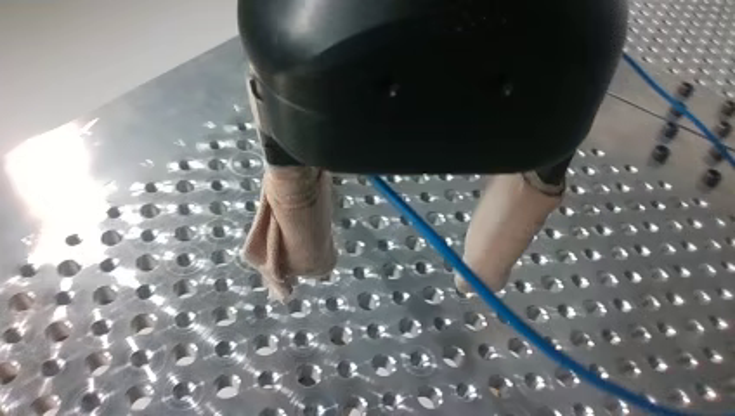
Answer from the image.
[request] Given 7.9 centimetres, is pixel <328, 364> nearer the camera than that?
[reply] No.
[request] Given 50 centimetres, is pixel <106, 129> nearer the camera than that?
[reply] Yes.
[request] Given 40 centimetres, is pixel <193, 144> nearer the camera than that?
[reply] Yes.
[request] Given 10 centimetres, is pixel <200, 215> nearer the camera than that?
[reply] No.
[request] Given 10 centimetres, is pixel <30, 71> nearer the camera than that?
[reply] No.
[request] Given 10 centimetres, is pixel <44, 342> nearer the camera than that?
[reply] No.
